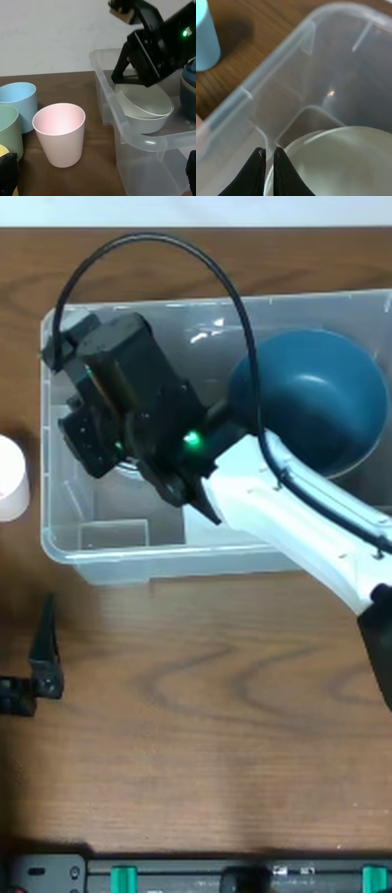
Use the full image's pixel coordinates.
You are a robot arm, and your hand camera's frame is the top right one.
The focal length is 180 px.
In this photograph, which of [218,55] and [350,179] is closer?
[350,179]

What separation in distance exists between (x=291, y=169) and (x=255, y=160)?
1.7 centimetres

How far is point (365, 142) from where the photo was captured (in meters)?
0.156

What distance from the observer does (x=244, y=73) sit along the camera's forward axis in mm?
242

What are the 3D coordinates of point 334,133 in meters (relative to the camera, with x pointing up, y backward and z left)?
(-0.030, -0.155, -0.033)

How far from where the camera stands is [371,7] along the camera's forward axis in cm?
30.0

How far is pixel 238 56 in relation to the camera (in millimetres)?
252

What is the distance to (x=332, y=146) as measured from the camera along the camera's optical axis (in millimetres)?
152

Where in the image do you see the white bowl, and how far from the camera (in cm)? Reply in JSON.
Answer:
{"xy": [350, 158], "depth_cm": 15.2}

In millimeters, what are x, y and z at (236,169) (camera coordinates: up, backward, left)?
(-79, -188, 64)

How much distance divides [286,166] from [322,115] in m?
0.162

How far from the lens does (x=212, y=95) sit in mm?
226

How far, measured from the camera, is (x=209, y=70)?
241mm

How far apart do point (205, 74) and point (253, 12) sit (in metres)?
0.134

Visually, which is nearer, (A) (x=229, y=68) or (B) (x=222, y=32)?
(A) (x=229, y=68)

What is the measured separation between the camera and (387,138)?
159 mm

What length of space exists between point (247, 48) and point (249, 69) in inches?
1.47

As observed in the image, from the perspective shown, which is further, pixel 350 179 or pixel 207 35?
pixel 207 35
